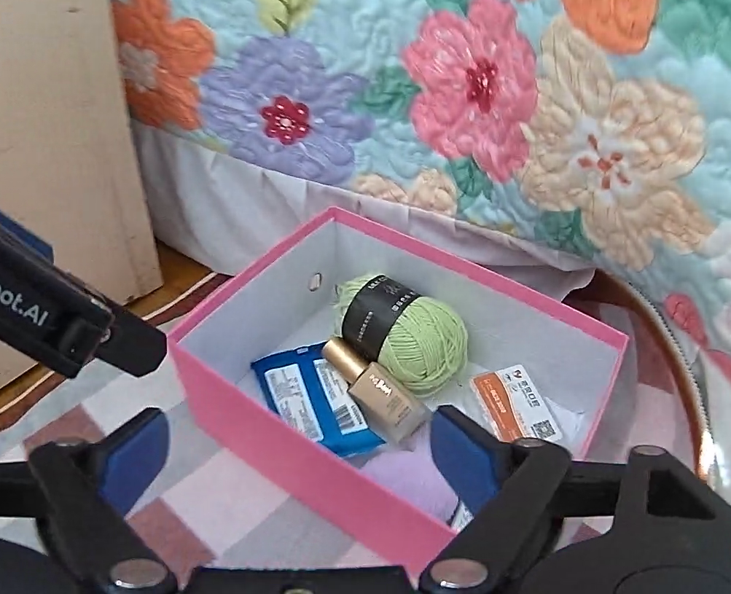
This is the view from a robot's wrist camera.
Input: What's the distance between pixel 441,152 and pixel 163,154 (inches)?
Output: About 11.6 in.
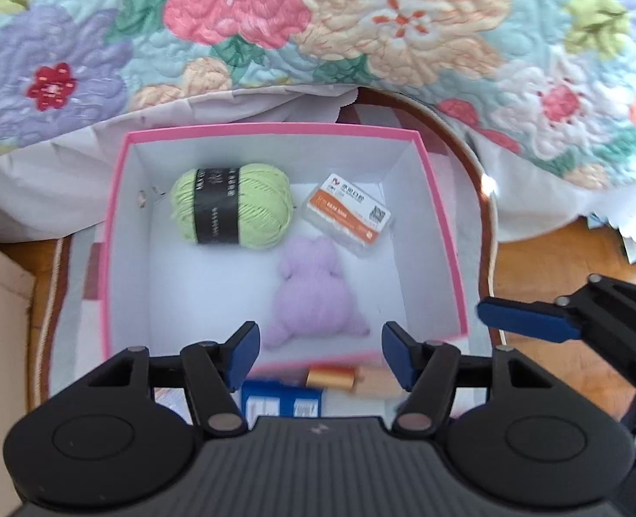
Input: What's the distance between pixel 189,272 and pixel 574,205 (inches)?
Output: About 18.6 in.
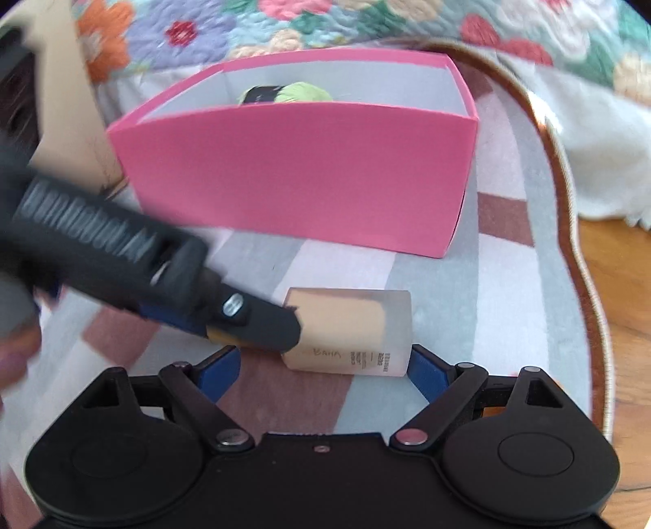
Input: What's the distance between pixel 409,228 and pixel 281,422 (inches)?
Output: About 5.5 in.
